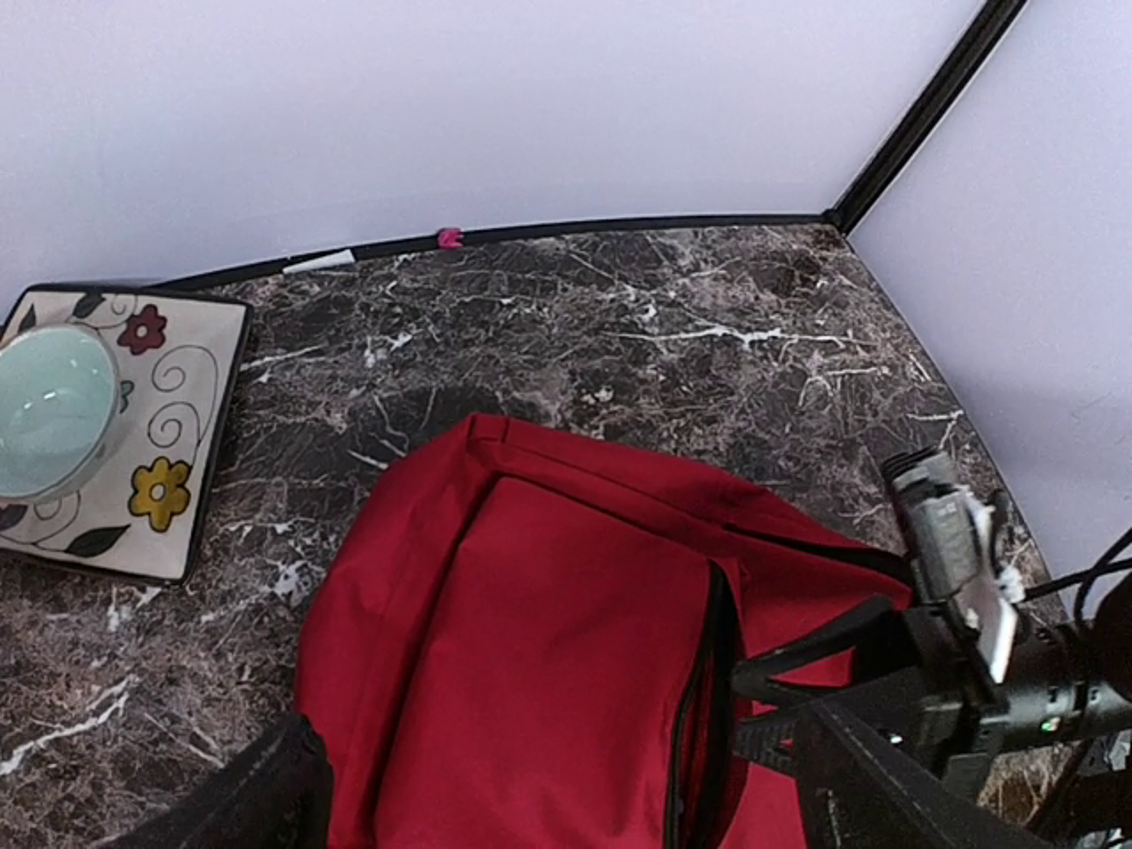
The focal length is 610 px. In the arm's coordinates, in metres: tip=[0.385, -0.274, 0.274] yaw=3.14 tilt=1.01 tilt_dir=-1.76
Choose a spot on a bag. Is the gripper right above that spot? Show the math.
Bag: pixel (540, 602)
Spot straight below the gripper: (439, 760)
Offset right in the image ~ 0.054 m
Offset up in the image ~ 0.091 m
Image right, in the arm's axes = (cos(yaw), sin(yaw)) = (cos(3.14), sin(3.14)) = (-1.000, 0.002)
Image up, in the arm's axes = (-sin(yaw), cos(yaw)) = (-0.002, -1.000)
Move = offset right * image right + offset up * image up = 0.054 * (-1.000, 0.002) + 0.091 * (-0.002, -1.000) = (-0.054, -0.091) m
Goal = tip + move = (0.385, -0.274) + (-0.054, -0.091) = (0.331, -0.365) m
Length of the move = sqrt((-0.054)**2 + (-0.091)**2) = 0.106 m
Lined up (within 0.02 m)? 0.106 >= 0.02, so no
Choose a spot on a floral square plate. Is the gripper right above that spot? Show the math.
Floral square plate: pixel (131, 522)
Spot straight below the gripper: (439, 760)
Offset right in the image ~ -0.198 m
Offset up in the image ~ 0.114 m
Image right, in the arm's axes = (cos(yaw), sin(yaw)) = (cos(3.14), sin(3.14)) = (-1.000, 0.002)
Image up, in the arm's axes = (-sin(yaw), cos(yaw)) = (-0.002, -1.000)
Move = offset right * image right + offset up * image up = -0.198 * (-1.000, 0.002) + 0.114 * (-0.002, -1.000) = (0.198, -0.114) m
Goal = tip + move = (0.385, -0.274) + (0.198, -0.114) = (0.583, -0.388) m
Length of the move = sqrt(0.198**2 + (-0.114)**2) = 0.228 m
Lined up (within 0.02 m)? 0.228 >= 0.02, so no
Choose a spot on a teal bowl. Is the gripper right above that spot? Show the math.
Teal bowl: pixel (57, 367)
Spot straight below the gripper: (439, 760)
Offset right in the image ~ -0.265 m
Offset up in the image ~ 0.187 m
Image right, in the arm's axes = (cos(yaw), sin(yaw)) = (cos(3.14), sin(3.14)) = (-1.000, 0.002)
Image up, in the arm's axes = (-sin(yaw), cos(yaw)) = (-0.002, -1.000)
Move = offset right * image right + offset up * image up = -0.265 * (-1.000, 0.002) + 0.187 * (-0.002, -1.000) = (0.265, -0.188) m
Goal = tip + move = (0.385, -0.274) + (0.265, -0.188) = (0.650, -0.462) m
Length of the move = sqrt(0.265**2 + (-0.188)**2) = 0.325 m
Lined up (within 0.02 m)? 0.325 >= 0.02, so no
